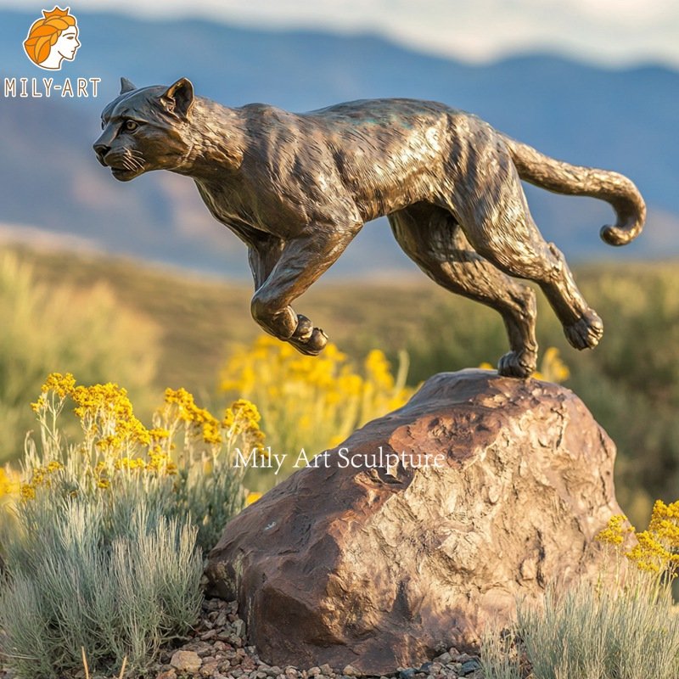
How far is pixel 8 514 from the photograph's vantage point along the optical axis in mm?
8664

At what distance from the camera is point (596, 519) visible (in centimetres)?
842

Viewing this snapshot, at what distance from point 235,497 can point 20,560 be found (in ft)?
4.41

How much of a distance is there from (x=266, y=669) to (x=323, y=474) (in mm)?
1060

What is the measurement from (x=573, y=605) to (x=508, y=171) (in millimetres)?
2197

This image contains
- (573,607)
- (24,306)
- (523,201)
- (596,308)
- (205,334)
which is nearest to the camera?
(573,607)

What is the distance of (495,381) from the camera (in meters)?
8.58

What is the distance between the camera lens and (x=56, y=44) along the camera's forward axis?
465 inches

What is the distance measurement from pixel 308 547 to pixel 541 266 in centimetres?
179

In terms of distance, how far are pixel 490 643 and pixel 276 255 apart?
5.73 feet

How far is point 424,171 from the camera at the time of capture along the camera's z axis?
7598mm

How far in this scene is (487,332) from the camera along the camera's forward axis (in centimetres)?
2116

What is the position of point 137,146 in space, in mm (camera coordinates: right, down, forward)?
(-698, -666, 6434)

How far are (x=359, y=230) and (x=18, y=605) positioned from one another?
195 centimetres

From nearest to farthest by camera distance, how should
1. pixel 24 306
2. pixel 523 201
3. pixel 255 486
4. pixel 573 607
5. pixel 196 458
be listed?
pixel 573 607
pixel 523 201
pixel 196 458
pixel 255 486
pixel 24 306

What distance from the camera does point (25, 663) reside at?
23.5 ft

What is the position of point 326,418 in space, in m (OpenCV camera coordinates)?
(-0.10, 0.60, 14.04)

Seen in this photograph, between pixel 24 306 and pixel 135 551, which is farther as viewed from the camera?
pixel 24 306

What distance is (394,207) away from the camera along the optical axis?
7562mm

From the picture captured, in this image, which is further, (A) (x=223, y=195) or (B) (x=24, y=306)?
(B) (x=24, y=306)

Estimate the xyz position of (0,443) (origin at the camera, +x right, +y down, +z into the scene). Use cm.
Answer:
(-289, 89, 1591)

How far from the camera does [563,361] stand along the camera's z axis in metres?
22.0

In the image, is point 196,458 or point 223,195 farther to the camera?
point 196,458
